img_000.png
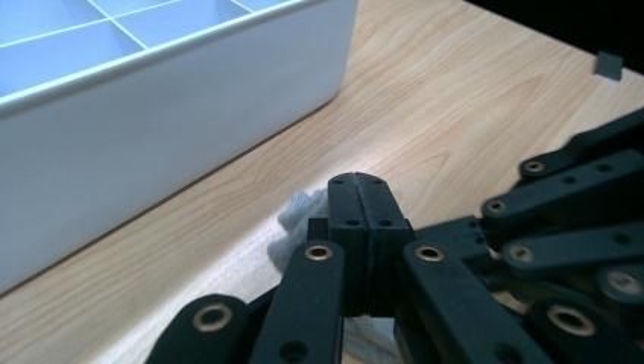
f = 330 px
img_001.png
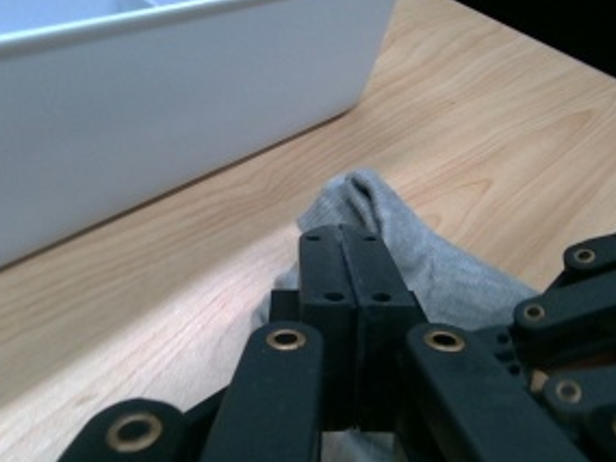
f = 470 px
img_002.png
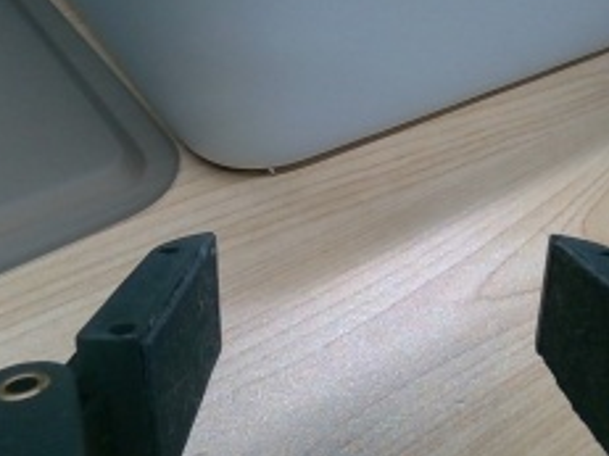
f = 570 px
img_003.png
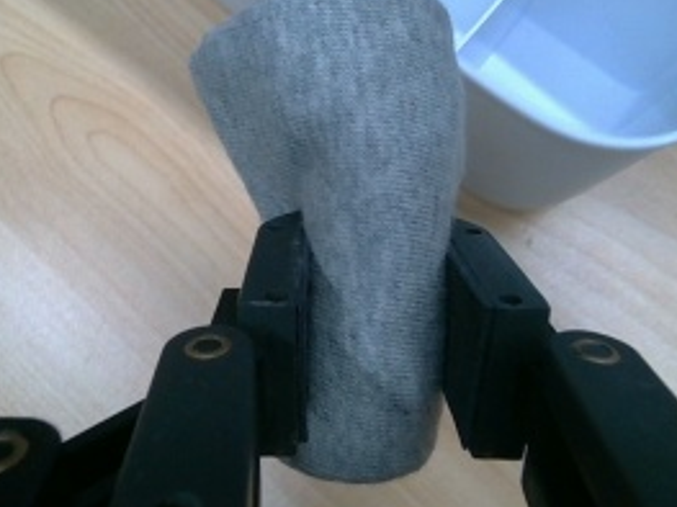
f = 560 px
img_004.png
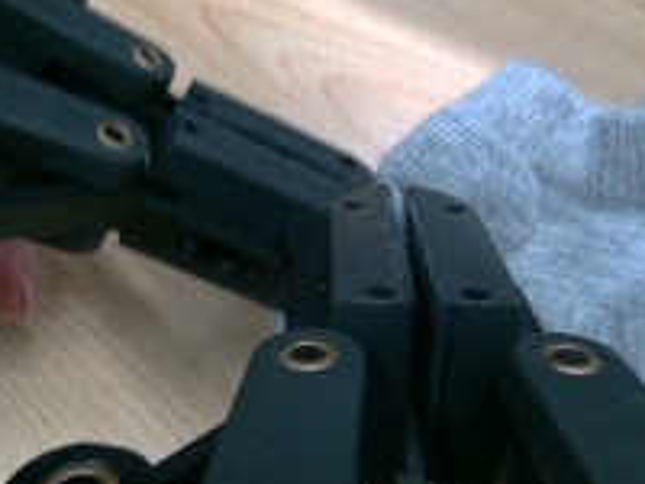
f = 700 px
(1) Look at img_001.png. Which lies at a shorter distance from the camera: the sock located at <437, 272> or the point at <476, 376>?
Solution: the point at <476, 376>
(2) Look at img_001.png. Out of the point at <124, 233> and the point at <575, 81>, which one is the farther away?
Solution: the point at <575, 81>
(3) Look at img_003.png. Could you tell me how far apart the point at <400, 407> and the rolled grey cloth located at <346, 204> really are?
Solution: approximately 3.2 centimeters
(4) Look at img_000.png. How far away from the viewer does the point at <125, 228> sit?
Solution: approximately 15.5 centimeters
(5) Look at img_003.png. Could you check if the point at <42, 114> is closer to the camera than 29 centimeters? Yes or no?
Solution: yes
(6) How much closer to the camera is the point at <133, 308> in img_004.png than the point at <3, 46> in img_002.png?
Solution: 8.8 centimeters
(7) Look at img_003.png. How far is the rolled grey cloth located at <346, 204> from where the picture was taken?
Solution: approximately 8.4 centimeters
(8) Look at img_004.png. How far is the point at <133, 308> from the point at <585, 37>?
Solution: approximately 12.2 centimeters
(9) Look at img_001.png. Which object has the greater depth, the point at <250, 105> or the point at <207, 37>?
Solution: the point at <250, 105>
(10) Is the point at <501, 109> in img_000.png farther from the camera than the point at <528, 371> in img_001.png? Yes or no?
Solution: yes
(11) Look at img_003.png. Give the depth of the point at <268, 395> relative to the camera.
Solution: approximately 7.7 centimeters
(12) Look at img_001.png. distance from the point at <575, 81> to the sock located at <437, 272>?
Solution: approximately 30.8 centimeters
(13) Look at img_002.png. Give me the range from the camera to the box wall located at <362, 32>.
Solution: approximately 16.3 centimeters
